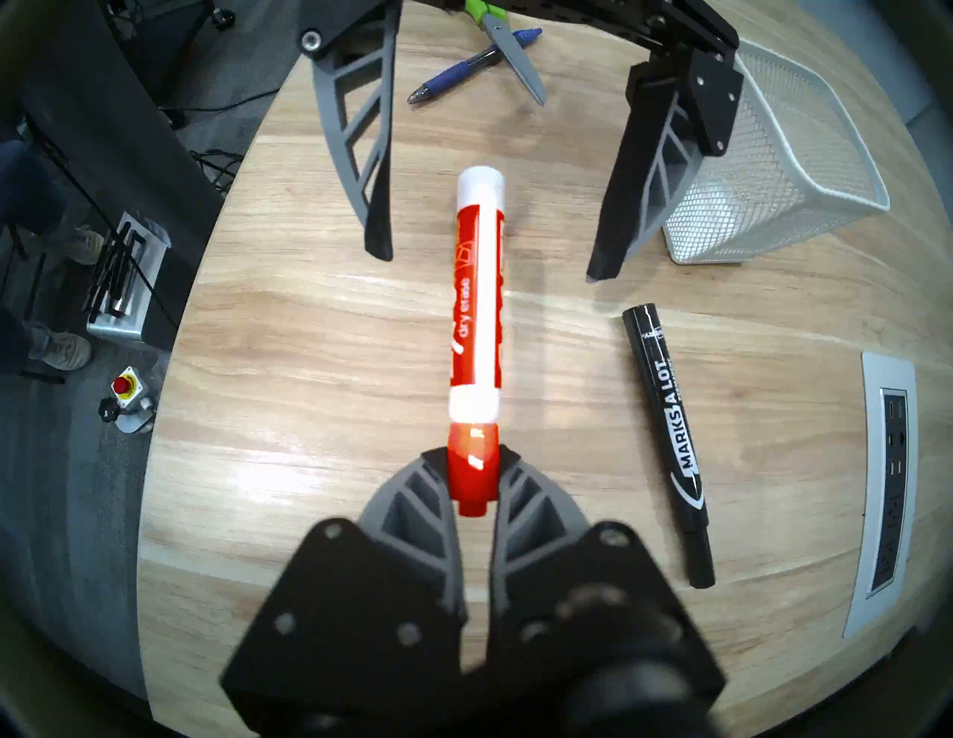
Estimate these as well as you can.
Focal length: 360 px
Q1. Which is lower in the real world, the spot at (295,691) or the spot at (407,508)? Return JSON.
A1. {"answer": "spot at (407,508)"}

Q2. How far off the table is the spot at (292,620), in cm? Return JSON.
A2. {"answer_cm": 13.5}

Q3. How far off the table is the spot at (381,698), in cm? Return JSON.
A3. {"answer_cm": 14.9}

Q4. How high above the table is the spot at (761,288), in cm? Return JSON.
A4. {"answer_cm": 0.0}

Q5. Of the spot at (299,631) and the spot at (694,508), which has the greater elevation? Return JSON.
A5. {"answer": "spot at (299,631)"}

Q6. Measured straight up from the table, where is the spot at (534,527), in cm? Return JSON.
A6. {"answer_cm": 11.2}

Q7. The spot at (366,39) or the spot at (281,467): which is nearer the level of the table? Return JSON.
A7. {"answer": "spot at (281,467)"}

